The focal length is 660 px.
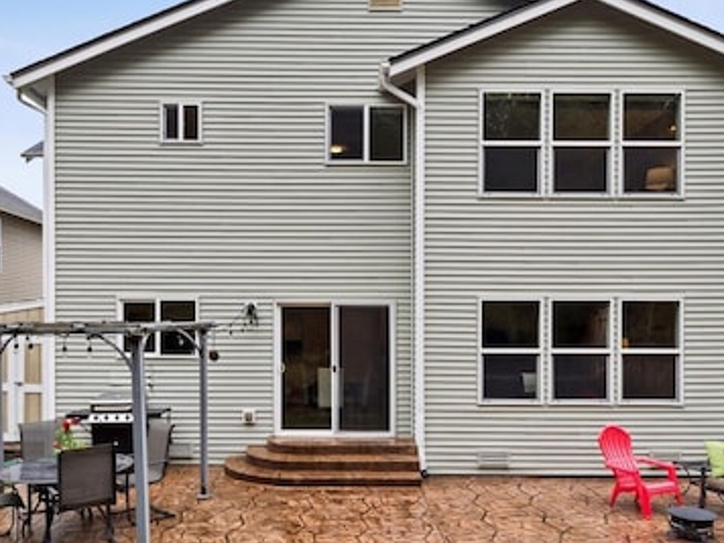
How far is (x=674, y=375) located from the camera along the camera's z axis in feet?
32.6

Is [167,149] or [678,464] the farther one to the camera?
[167,149]

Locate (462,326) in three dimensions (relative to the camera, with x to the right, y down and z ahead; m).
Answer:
(1.53, 0.82, 9.98)

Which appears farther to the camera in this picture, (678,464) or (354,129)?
(354,129)

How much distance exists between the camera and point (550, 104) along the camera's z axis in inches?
392

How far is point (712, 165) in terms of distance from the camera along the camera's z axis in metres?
9.85

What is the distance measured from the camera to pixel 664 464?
8.39 meters

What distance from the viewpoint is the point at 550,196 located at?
992 centimetres

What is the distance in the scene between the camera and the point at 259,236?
10752 mm

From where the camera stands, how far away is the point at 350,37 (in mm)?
10822

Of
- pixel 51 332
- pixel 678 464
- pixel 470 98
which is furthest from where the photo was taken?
pixel 470 98

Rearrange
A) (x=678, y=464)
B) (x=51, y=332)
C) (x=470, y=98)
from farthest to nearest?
(x=470, y=98) > (x=678, y=464) > (x=51, y=332)

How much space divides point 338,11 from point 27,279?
47.3 feet

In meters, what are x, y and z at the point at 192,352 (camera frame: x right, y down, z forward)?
(-2.78, 1.32, 10.91)

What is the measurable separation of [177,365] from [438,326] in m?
4.30

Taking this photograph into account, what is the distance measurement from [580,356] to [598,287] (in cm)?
109

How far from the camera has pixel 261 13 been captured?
10794mm

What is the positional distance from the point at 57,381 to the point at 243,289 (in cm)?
336

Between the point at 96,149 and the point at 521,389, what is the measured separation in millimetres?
7787

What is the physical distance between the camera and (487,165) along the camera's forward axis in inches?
395

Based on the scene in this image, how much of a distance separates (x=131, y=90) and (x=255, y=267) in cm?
355

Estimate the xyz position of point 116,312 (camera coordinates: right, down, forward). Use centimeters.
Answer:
(-397, 65, 1082)

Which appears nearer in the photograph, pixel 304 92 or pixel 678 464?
pixel 678 464
